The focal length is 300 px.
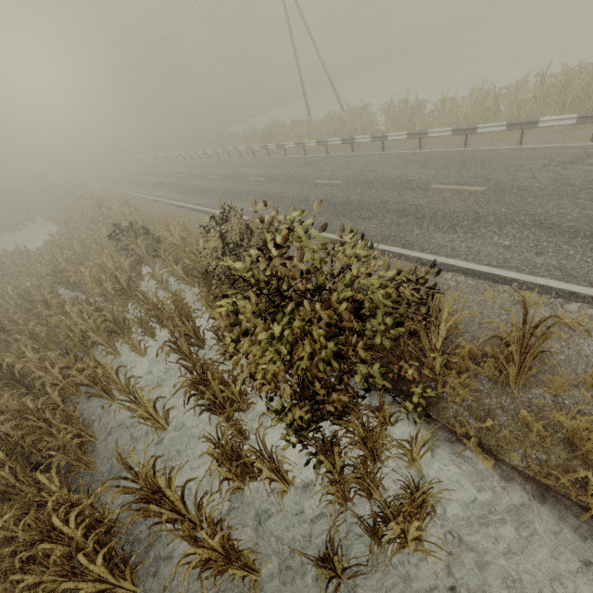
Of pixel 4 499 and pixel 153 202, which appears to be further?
pixel 153 202

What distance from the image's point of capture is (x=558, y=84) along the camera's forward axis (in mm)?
10820

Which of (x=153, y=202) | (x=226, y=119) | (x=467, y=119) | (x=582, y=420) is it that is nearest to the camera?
(x=582, y=420)

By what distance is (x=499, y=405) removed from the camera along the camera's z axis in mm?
4793

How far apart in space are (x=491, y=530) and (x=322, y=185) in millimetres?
12829

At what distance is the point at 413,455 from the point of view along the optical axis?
14.5 feet

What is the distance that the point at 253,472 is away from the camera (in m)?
5.13

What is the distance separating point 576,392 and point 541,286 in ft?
7.78

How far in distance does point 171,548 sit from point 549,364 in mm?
7068

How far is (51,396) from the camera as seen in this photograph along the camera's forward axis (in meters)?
7.21

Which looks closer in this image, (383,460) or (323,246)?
(323,246)

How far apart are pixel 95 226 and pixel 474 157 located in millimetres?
20883

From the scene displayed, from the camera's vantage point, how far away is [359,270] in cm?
400

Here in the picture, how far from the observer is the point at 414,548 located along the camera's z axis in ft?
12.6

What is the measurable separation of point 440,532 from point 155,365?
774cm

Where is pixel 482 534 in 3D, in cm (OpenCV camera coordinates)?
(254, 324, 405)

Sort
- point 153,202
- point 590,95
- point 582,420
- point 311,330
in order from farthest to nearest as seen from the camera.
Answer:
point 153,202 → point 590,95 → point 582,420 → point 311,330

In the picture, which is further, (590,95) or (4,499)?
(590,95)

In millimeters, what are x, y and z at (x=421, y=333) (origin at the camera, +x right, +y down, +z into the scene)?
(2019, 593, 4805)

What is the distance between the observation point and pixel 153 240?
13.8m
